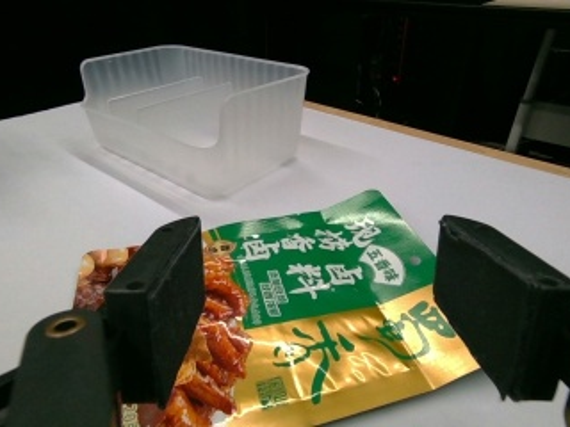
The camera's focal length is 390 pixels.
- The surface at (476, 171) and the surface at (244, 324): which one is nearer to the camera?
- The nearer one is the surface at (244, 324).
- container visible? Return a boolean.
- true
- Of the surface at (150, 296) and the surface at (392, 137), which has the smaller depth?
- The surface at (150, 296) is closest.
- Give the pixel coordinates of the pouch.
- (300, 294)
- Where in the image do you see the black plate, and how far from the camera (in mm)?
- I don't see any black plate in this image.
